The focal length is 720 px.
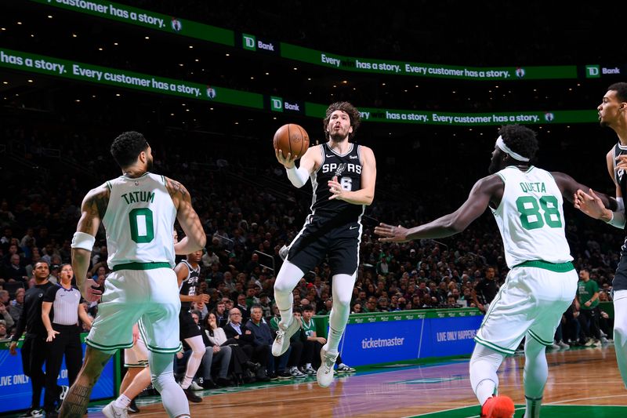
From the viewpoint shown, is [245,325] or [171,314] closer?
[171,314]

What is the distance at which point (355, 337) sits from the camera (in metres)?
16.2

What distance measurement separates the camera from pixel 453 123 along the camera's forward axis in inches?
1430

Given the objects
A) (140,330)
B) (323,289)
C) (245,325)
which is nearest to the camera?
(140,330)

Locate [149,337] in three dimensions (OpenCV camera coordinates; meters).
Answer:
(-1.21, 0.95, 5.30)

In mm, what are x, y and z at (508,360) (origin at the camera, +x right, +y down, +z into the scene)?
(4484, 3483, 16484)

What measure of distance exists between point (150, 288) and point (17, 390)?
22.1 ft

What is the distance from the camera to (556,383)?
1118 centimetres

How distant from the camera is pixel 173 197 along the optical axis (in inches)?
215

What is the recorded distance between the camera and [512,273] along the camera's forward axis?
5.16 metres

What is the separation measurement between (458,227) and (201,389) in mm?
8678

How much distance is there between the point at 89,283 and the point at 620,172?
4.44 m

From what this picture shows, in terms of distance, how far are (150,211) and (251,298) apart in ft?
35.1

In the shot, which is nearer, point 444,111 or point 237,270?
point 237,270

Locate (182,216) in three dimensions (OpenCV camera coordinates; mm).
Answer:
(-1020, 61, 5562)

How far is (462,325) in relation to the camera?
62.8ft

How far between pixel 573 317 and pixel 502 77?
19.3 meters

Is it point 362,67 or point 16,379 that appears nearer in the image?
point 16,379

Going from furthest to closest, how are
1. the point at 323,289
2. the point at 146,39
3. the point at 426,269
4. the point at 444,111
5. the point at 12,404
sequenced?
the point at 444,111
the point at 146,39
the point at 426,269
the point at 323,289
the point at 12,404

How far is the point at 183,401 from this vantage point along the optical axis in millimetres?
5211

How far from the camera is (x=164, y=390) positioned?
522cm

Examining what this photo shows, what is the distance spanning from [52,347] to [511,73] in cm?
3129

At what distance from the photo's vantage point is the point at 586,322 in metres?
20.7
